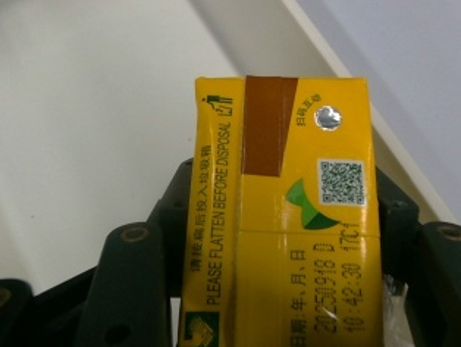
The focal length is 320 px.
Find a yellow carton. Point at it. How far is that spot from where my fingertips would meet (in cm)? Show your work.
Where the fingertips would meet: at (281, 188), depth ~ 11.2 cm
Yellow carton: at (298, 278), depth ~ 7.0 cm
Forward = object depth - fingertip depth = 7.0 - 11.2 = -4.2 cm
Right of the fingertips ~ 0.0 cm
Down from the fingertips ~ 1.7 cm
Distance = sqrt(forward**2 + right**2 + down**2) = sqrt((-4.2)**2 + 0.0**2 + 1.7**2) = 4.5 cm
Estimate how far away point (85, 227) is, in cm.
19.1
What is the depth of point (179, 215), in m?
0.077
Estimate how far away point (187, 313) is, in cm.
7.0
